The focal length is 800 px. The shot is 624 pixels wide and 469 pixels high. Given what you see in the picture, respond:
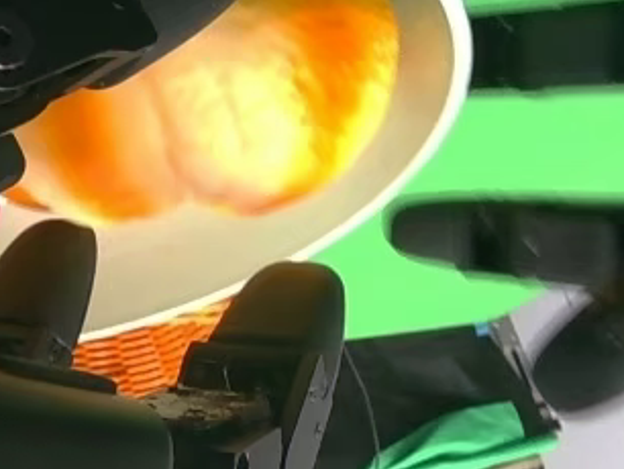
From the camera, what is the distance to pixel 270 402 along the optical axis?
0.120 meters

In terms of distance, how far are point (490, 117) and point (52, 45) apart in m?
0.372

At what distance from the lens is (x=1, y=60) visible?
74mm

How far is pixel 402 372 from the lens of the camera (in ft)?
3.533

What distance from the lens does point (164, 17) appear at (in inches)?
3.60

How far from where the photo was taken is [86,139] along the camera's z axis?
0.480ft

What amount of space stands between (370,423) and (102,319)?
2.720 feet

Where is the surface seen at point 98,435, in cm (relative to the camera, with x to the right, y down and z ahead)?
(-2.0, 1.9, 7.2)

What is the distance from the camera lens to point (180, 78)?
154 mm

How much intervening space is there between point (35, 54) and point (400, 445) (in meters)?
1.016

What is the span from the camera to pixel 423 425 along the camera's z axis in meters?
1.065

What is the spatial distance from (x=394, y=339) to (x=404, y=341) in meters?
0.015

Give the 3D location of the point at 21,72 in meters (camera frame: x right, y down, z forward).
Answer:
(-0.029, -0.016, 0.076)

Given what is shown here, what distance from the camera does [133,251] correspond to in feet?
0.786

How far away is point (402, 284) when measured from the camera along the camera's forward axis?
2.092ft

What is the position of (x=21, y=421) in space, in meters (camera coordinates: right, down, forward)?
(-0.025, 0.016, 0.065)
